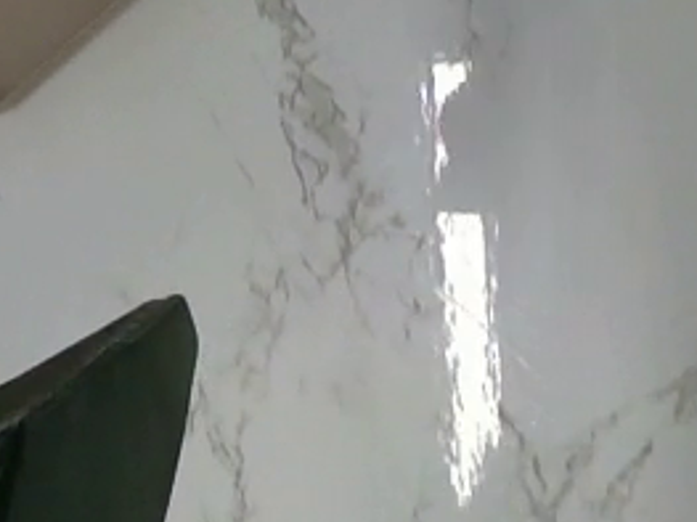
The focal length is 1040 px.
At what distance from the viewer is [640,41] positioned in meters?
0.236

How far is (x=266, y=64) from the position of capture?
262 millimetres

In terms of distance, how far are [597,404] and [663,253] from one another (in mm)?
43

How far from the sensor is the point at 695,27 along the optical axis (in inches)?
9.14

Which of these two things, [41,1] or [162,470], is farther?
[41,1]

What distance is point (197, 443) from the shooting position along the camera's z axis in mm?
297

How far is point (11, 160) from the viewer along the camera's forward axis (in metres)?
0.288

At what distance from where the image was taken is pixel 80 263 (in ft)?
0.956

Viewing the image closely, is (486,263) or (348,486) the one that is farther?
(348,486)

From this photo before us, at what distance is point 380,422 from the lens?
0.280m

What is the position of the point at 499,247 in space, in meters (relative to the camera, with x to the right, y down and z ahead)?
(0.038, -0.003, 0.259)

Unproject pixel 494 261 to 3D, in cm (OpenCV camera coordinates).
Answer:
(3.7, 0.0, 26.0)

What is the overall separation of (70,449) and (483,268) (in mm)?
167

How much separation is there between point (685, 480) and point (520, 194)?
0.280 ft

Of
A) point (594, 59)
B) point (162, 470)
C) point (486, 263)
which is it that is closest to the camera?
point (162, 470)

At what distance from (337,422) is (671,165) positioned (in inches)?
4.39

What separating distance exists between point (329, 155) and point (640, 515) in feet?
0.404

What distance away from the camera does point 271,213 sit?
273mm

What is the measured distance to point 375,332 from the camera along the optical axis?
0.899 ft

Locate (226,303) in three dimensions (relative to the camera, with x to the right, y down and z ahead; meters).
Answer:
(-0.032, 0.011, 0.283)

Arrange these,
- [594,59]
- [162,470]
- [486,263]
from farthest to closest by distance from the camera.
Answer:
[486,263] > [594,59] > [162,470]

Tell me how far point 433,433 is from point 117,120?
0.116 metres
